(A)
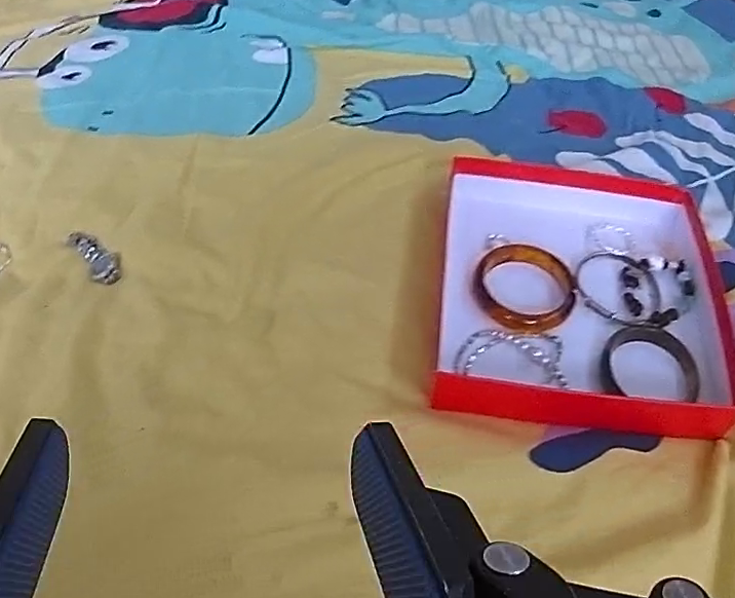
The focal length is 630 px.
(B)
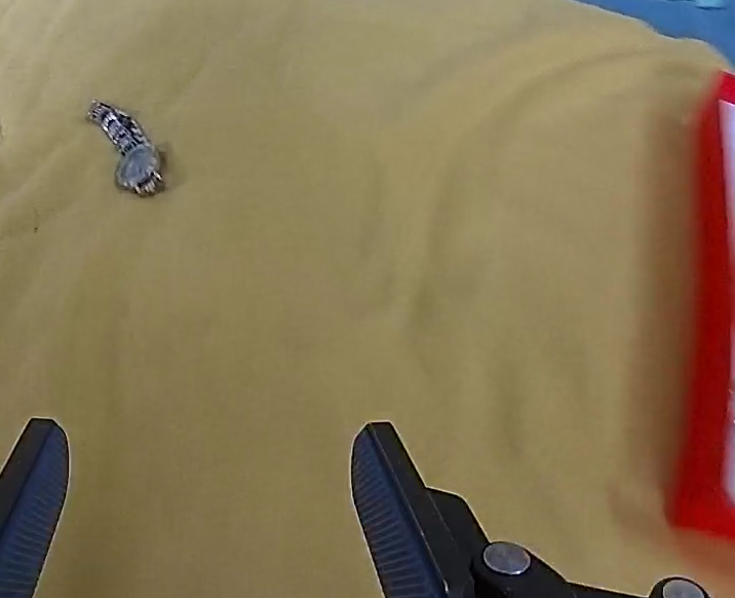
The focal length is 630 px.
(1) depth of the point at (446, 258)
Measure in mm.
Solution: 243 millimeters
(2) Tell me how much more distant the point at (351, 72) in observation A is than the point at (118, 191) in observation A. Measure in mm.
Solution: 151 millimeters
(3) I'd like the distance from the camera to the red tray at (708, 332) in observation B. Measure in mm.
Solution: 216 millimeters
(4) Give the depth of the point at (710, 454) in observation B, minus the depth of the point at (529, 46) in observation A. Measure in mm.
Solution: -521 millimeters
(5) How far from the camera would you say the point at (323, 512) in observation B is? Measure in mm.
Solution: 193 millimeters
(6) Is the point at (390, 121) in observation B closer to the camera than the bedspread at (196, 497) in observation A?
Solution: yes
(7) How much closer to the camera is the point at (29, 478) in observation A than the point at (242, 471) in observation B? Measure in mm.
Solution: 110 millimeters
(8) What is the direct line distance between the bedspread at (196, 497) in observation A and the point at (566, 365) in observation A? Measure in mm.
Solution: 239 millimeters
